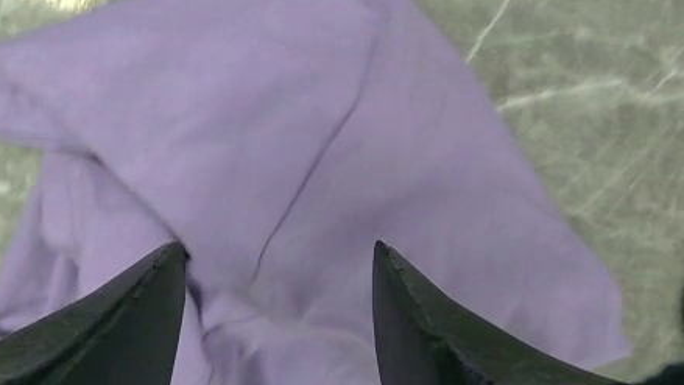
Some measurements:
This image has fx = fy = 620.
- approach-axis distance from the jaw tips to the cloth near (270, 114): 0.086 m.
- lateral correction for the cloth: 0.006 m to the left.
